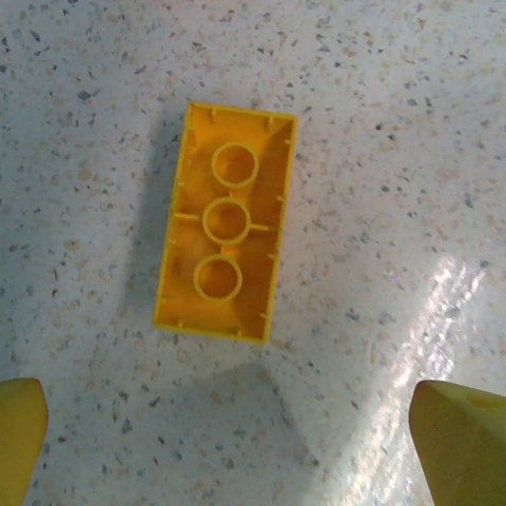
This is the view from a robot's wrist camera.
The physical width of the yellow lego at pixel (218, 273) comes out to 3 cm.
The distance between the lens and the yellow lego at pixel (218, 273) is 12 cm.
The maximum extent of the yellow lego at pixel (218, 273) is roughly 6 cm.
